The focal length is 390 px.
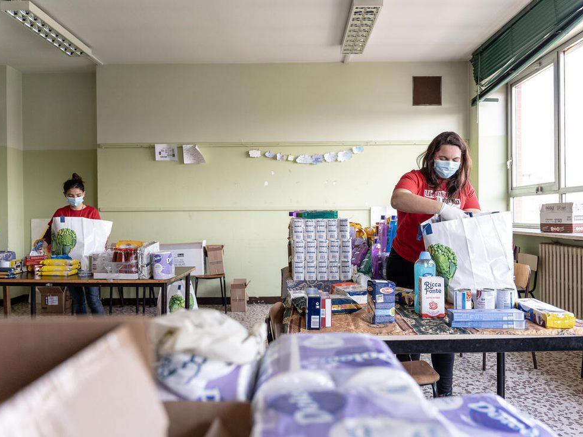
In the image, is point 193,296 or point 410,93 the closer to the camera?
point 193,296

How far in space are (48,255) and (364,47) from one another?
3.76 m

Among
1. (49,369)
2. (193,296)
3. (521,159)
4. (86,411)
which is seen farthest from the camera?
(521,159)

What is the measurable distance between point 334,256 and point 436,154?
0.82 metres

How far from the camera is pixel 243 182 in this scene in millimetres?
5126

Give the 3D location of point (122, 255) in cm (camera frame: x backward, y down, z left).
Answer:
(-292, 27, 124)

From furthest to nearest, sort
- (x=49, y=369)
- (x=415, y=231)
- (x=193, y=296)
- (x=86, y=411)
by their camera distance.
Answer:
1. (x=193, y=296)
2. (x=415, y=231)
3. (x=49, y=369)
4. (x=86, y=411)

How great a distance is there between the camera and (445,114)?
16.5ft

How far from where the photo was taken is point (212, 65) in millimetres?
5136

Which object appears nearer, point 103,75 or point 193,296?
point 193,296

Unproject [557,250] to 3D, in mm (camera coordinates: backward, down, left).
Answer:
(-3513, 290, -2422)

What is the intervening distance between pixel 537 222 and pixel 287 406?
180 inches

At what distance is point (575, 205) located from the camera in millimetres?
3293

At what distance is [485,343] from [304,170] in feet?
12.8

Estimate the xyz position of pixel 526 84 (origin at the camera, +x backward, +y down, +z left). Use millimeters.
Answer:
(-4546, -1570, -2764)

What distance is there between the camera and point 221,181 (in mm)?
5133

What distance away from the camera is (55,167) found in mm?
5496

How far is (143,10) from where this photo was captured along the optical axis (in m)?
3.76

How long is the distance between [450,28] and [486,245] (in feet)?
11.1

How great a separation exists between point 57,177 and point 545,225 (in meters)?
5.92

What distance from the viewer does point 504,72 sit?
4.14m

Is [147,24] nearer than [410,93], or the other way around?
[147,24]

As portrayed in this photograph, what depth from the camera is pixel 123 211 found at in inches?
203
